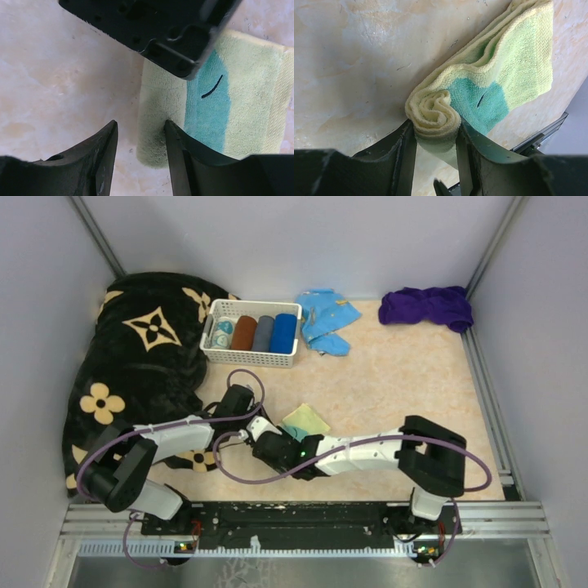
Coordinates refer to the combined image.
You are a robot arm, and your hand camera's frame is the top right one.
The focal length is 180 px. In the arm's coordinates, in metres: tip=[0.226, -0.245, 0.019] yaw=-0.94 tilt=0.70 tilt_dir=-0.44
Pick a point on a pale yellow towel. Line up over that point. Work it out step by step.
Pale yellow towel: pixel (510, 58)
Where the gripper would land: (426, 111)
Gap right in the picture ≈ 0.082 m
Gap up in the picture ≈ 0.037 m
Picture right, in the arm's axes = (cos(yaw), sin(yaw)) = (cos(-0.94), sin(-0.94)) = (0.590, -0.808)
Picture up, in the arm's axes = (-sin(yaw), cos(yaw)) = (0.808, 0.590)
Move = gap right · picture right + gap up · picture up = 0.082 · (0.590, -0.808) + 0.037 · (0.808, 0.590) = (0.078, -0.044) m
Goal = tip + move = (0.226, -0.245) + (0.078, -0.044) = (0.304, -0.289) m
Distance to move = √(0.078² + (-0.044)²) = 0.090 m
Lined up before moving (within 0.02 m)? 0.090 ≥ 0.02, so no
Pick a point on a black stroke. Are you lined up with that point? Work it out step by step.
Black stroke: pixel (480, 99)
Where the gripper would land: (426, 111)
Gap right in the picture ≈ 0.054 m
Gap up in the picture ≈ 0.000 m
Picture right, in the arm's axes = (cos(yaw), sin(yaw)) = (cos(-0.94), sin(-0.94)) = (0.590, -0.808)
Picture up, in the arm's axes = (-sin(yaw), cos(yaw)) = (0.808, 0.590)
Move = gap right · picture right + gap up · picture up = 0.054 · (0.590, -0.808) + 0.000 · (0.808, 0.590) = (0.032, -0.044) m
Goal = tip + move = (0.226, -0.245) + (0.032, -0.044) = (0.258, -0.289) m
Distance to move = √(0.032² + (-0.044)²) = 0.054 m
Lined up (within 0.02 m)? 0.054 ≥ 0.02, so no
